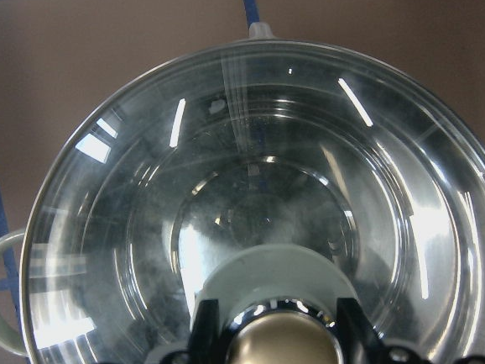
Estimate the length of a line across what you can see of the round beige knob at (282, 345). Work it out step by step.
Actual size ≈ 3.5 cm
Endpoints: (230, 345), (334, 345)
Size in the image = 334 - 230 = 104 px
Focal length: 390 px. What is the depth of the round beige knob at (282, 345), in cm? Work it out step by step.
Depth = focal length · actual size / size in the image = 390 · 3.5 / 104 = 13.1 cm
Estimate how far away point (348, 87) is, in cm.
19.1
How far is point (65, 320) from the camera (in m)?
0.202
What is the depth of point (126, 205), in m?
0.238
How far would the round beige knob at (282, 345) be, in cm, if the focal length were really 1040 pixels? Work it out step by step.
Depth = focal length · actual size / size in the image = 1040 · 3.5 / 104 = 35.0 cm
